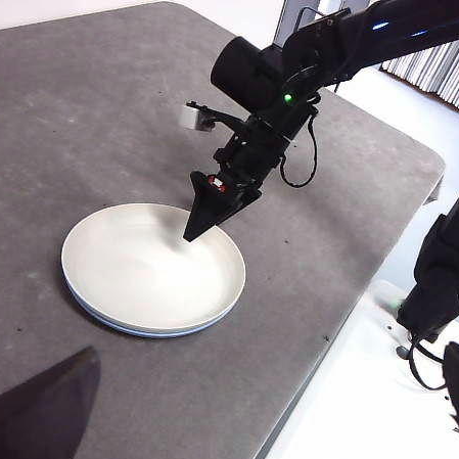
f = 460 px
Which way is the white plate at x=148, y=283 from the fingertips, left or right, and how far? 0.144 metres left, approximately.
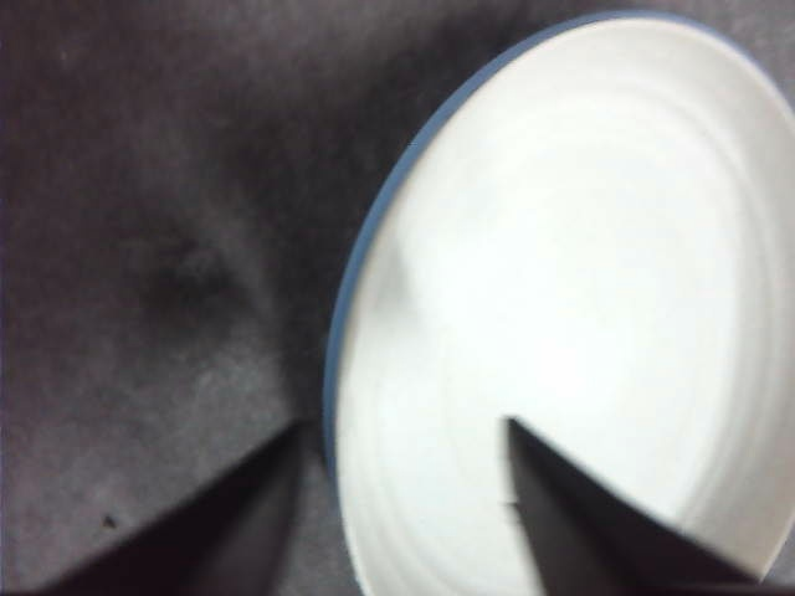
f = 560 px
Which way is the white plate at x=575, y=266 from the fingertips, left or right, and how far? 0.055 metres right, approximately.
